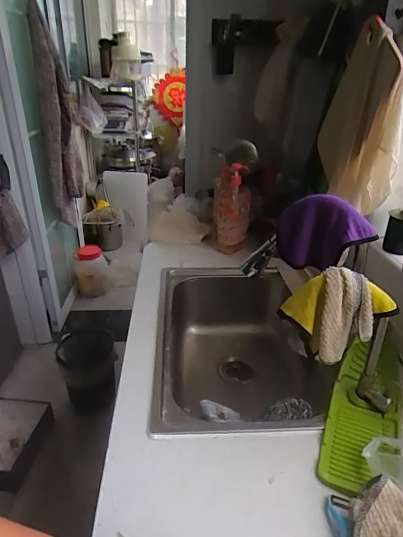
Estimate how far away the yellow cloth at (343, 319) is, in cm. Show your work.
Edges: (298, 353), (376, 285)
Physical span ≈ 16.1 cm
Span in pixels = √((376 − 298)² + (353 − 285)²) = 103 px
Focal length ≈ 370 px
Depth = focal length × physical span ÷ span in pixels = 370 × 16.1 ÷ 103 = 57.8 cm
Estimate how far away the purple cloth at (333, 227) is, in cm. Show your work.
Edges: (275, 233), (377, 234)
Physical span ≈ 18.9 cm
Span in pixels = √((377 − 275)² + (234 − 233)²) = 102 px
Depth = focal length × physical span ÷ span in pixels = 370 × 18.9 ÷ 102 = 68.6 cm
